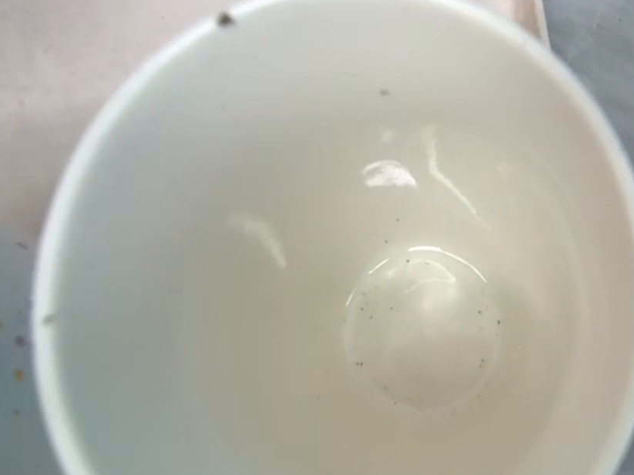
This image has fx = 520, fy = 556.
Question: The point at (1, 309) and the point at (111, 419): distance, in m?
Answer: 0.051 m

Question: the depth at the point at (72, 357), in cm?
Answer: 8.0 cm

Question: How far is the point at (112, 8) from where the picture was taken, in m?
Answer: 0.225 m

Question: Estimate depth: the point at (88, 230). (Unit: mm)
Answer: 85 mm

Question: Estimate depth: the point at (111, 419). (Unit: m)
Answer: 0.079 m

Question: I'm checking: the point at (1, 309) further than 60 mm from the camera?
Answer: yes

